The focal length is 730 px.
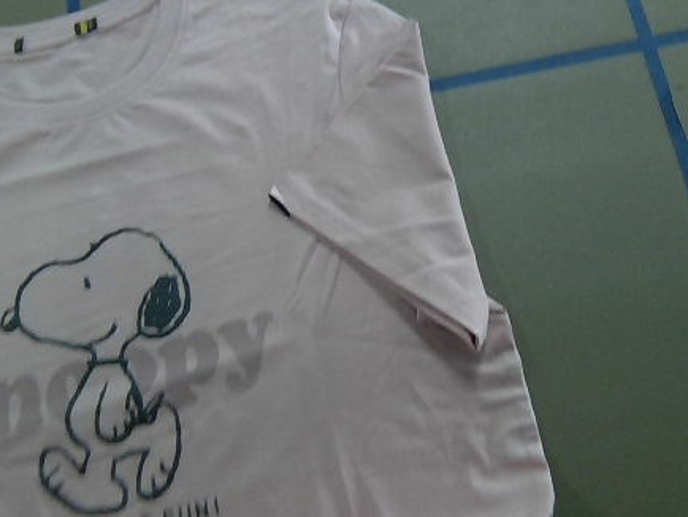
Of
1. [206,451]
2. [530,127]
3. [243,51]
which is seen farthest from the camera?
[243,51]

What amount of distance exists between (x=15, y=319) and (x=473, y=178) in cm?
30.7

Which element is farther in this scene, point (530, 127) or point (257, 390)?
point (530, 127)

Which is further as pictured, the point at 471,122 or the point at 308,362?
the point at 471,122

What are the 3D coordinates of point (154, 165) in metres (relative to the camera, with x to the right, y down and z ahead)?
(-0.128, -0.063, 0.507)

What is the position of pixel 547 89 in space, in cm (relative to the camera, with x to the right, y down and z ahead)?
(13.7, -11.4, 48.7)

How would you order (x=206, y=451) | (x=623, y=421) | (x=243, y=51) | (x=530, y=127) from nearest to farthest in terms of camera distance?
(x=623, y=421) → (x=206, y=451) → (x=530, y=127) → (x=243, y=51)

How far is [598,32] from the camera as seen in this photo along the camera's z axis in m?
0.495

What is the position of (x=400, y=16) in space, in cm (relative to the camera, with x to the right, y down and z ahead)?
(4.0, -17.2, 51.9)

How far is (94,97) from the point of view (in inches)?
20.92

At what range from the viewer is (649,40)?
48.8 centimetres

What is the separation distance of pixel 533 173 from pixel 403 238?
95 mm

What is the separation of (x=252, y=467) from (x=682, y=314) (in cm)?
27.2

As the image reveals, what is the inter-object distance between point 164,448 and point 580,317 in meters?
0.262

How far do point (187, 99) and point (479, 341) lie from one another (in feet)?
0.864

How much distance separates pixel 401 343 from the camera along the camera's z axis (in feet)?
1.463

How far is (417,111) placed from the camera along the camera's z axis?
0.491 meters

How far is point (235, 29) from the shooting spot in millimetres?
535

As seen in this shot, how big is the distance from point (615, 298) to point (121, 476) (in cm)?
31.4

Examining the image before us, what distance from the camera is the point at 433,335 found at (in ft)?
1.459

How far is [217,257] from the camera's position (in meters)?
0.480

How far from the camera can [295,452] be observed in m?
0.434

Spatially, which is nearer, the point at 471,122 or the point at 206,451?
the point at 206,451
